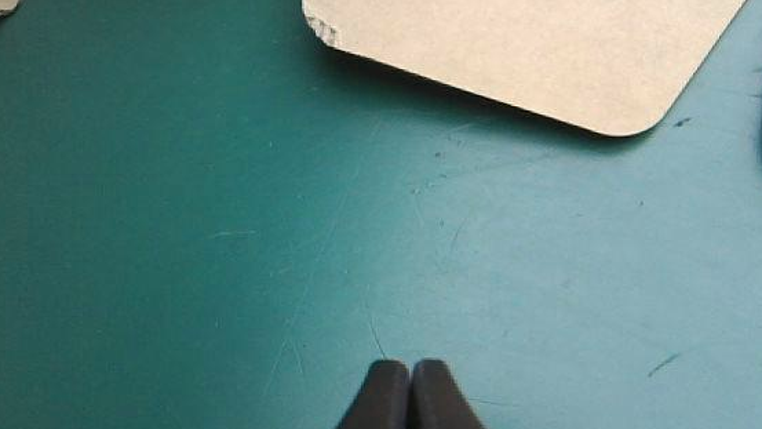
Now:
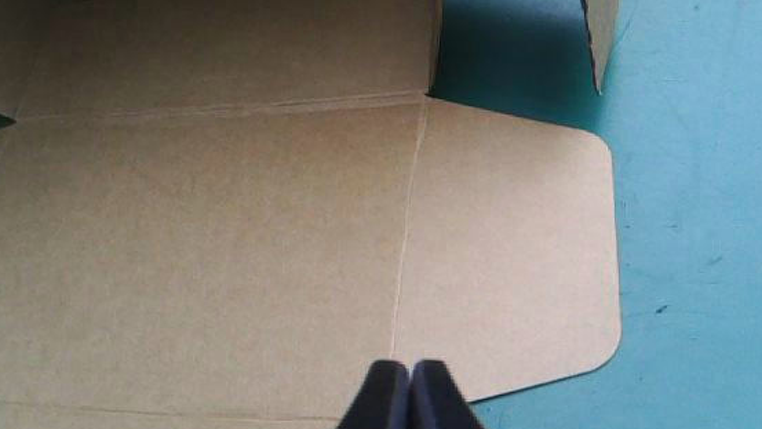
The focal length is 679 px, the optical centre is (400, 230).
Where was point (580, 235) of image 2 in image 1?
[591, 13]
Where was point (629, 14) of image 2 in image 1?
out of view
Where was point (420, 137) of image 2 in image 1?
out of view
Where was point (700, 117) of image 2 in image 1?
out of view
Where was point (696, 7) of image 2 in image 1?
out of view
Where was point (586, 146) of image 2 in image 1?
out of view
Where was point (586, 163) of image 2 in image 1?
out of view
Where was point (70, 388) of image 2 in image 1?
out of view
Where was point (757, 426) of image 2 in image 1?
out of view
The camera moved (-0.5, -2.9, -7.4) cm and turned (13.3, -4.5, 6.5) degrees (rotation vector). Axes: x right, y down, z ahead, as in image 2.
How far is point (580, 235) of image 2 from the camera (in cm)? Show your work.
Same point in image 1: (591, 13)
Lens distortion: small
Without the rotation = (591, 13) rotated by (-13.3, 4.5, -6.5) degrees = (622, 152)
Disparity in y = 152 - 235 = -83 px
Pixels from centre = 152 - 230 = -78 px
Depth = (focal length × move down - pixels from centre × move ahead) / disparity = (679 × (-2.9) - (-78) × (-7.4)) / (-83) = (-1969.1 - 577.2) / (-83) = -2546.3 / (-83) = 30.7 cm
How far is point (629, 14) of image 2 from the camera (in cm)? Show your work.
Same point in image 1: out of view, so can't triangulate
Depth by eye ≈ 38.3 cm
